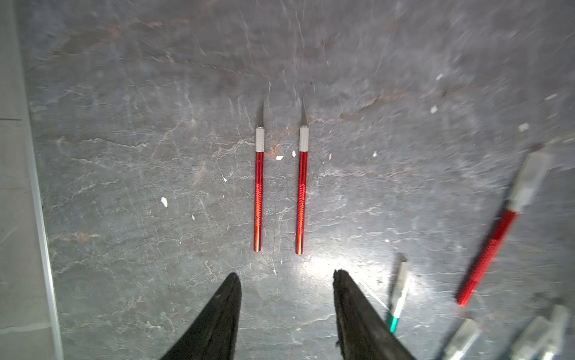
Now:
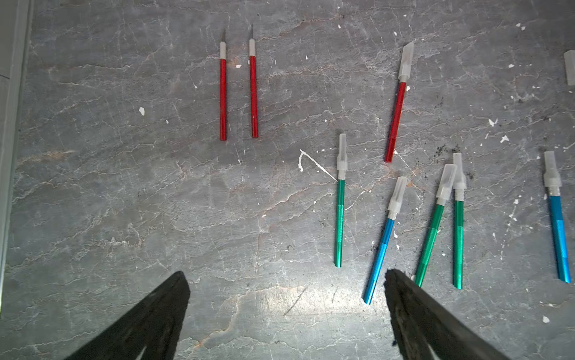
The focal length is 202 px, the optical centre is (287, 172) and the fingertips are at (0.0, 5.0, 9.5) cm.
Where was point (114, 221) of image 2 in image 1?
[148, 308]
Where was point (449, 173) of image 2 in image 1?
[539, 331]
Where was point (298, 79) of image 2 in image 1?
[358, 183]
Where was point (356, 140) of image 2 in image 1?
[423, 269]
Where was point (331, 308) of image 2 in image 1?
out of view
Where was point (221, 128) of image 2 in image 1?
[254, 236]
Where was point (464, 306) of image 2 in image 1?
out of view
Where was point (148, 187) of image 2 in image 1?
[177, 282]
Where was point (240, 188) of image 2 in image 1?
[275, 299]
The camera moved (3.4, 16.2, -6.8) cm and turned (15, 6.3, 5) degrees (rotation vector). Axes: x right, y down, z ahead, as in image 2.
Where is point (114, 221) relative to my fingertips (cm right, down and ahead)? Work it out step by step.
In image 1: (148, 308)
Lens distortion: small
With the camera's turn undone = (148, 308) rotated by (-15, -6.3, -5) degrees = (84, 446)
Shift in y = 446 - 221 = 225 px
Pixels from centre = 446 - 172 = 274 px
Depth = (focal length × move down - pixels from centre × move ahead) / shift = (202 × 16.2 - 274 × (-6.8)) / 225 = (3272.4 - (-1863.2)) / 225 = 5135.6 / 225 = 22.8 cm
Right of the camera ≈ -19.5 cm
Down from the camera ≈ 5.2 cm
From the fingertips = (right, down, depth) - fingertips = (-19.5, 5.2, 22.8) - (0.0, 5.0, 9.5) = (-19.5, 0.2, 13.3) cm
Between the fingers? no
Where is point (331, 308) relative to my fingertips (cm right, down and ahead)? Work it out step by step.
In image 1: out of view, so can't triangulate
Depth by eye ≈ 23.3 cm
Right of the camera ≈ 5.2 cm
Down from the camera ≈ 14.8 cm
From the fingertips = (right, down, depth) - fingertips = (5.2, 14.8, 23.3) - (0.0, 5.0, 9.5) = (5.2, 9.8, 13.8) cm
Between the fingers? no
